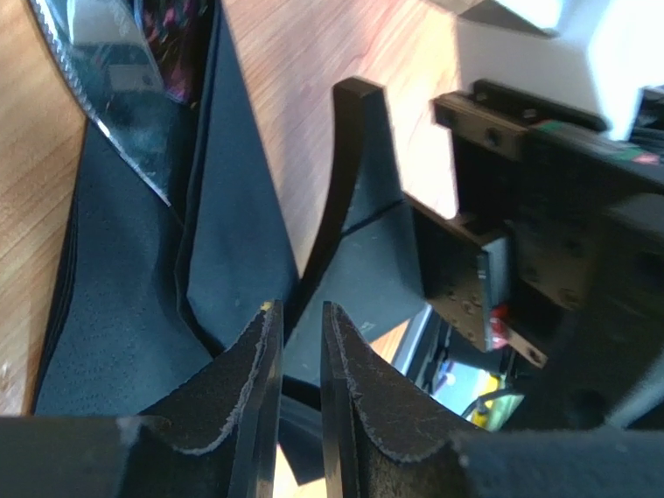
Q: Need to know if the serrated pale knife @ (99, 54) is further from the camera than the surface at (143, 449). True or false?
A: true
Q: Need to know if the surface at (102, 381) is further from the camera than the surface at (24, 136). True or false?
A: true
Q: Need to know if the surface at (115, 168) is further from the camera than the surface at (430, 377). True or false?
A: false
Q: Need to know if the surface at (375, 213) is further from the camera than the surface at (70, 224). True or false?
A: true
